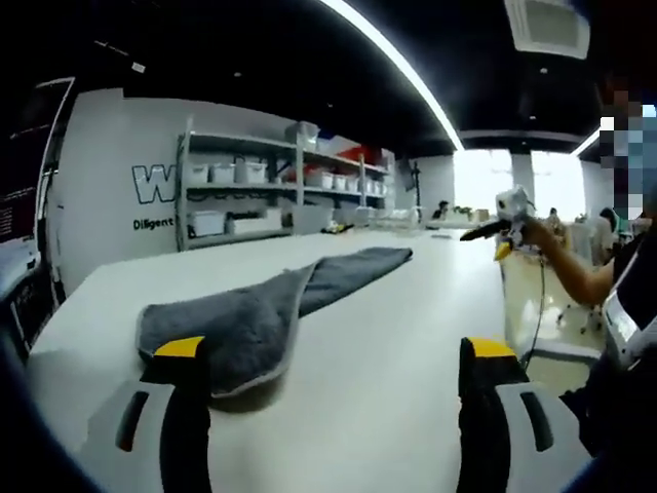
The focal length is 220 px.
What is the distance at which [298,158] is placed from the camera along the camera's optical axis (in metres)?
2.688

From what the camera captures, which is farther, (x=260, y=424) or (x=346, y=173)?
(x=346, y=173)

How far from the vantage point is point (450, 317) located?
0.268 metres

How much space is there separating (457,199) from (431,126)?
2101mm

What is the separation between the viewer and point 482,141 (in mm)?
4303

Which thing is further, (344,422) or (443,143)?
(443,143)

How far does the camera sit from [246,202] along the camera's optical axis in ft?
9.442

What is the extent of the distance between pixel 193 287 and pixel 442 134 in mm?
5891

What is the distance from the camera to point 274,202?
10.645 ft

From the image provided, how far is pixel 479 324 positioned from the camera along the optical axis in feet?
0.775

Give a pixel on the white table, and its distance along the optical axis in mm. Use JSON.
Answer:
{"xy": [410, 349], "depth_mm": 210}

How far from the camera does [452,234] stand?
1.282 metres

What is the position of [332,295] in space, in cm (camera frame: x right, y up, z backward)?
(-0.2, -8.2, -35.7)

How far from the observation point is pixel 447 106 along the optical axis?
3312mm

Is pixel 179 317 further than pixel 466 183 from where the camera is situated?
No

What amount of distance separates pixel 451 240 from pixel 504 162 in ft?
17.775

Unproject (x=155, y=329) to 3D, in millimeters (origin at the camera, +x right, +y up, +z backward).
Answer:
(-240, -112, -205)

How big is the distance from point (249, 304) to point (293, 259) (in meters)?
0.399
